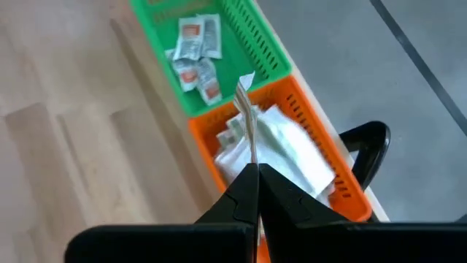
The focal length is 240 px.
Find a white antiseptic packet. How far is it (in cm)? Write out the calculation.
Position in the image: (188, 47)
Endpoints: (178, 37), (203, 41)
Size in the image = √((203 − 178)² + (41 − 37)²) = 25 px
Real size ≈ 3.1 cm
Distance = focal length × real size ÷ size in the image = 240 × 3.1 ÷ 25 = 29.8 cm
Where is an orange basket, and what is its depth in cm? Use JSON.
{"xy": [281, 93], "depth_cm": 24.8}
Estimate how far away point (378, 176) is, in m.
1.182
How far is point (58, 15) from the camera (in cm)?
27.4
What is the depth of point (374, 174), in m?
0.233
